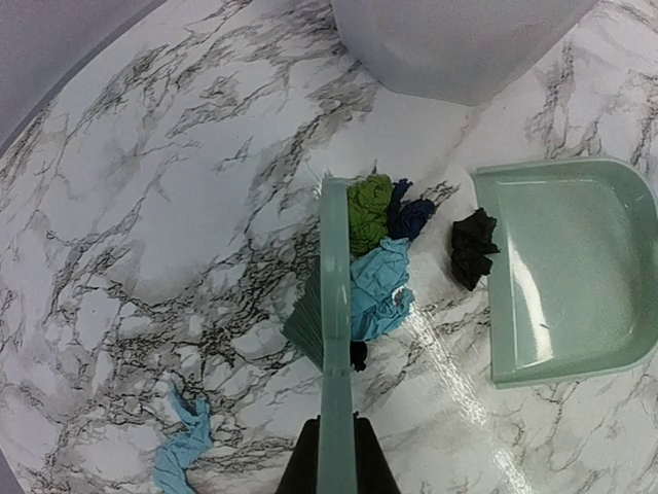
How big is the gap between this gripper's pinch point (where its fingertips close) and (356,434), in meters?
0.02

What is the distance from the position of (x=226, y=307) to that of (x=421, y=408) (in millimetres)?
146

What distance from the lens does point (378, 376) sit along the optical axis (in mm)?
213

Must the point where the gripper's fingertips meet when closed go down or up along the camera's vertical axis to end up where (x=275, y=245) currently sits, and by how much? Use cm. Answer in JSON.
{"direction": "up", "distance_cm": 5.9}

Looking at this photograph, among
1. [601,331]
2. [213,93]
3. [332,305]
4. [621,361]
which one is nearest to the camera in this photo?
[332,305]

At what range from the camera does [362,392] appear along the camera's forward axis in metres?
0.21

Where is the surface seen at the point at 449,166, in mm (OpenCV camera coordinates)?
(78, -60, 223)

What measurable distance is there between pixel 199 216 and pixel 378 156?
0.430 feet

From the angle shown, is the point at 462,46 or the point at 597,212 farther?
the point at 597,212

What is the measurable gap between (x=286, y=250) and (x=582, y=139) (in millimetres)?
245

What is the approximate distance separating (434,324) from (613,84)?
275 millimetres

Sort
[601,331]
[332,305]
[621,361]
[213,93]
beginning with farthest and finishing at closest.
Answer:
1. [213,93]
2. [601,331]
3. [621,361]
4. [332,305]

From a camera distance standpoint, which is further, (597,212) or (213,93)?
(213,93)

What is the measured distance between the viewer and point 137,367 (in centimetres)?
22.5

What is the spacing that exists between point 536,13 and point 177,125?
0.25 m

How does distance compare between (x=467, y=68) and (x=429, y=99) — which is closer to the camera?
(x=467, y=68)

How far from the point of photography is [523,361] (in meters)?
0.20

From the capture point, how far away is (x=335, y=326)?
13.9cm

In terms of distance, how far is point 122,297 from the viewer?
0.758ft

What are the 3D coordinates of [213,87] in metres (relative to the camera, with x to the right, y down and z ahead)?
(-0.097, -0.131, 0.242)

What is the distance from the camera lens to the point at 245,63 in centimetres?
24.3

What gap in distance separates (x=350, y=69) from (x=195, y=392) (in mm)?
262

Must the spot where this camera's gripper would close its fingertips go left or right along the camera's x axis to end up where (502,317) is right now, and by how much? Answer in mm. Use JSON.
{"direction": "right", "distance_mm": 109}

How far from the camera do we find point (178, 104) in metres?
0.24

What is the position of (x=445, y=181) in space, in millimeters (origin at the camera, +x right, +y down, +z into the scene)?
(74, -48, 222)

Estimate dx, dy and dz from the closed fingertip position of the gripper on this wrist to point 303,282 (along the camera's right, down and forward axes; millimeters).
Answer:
(-21, -35, 130)

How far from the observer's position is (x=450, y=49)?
159mm
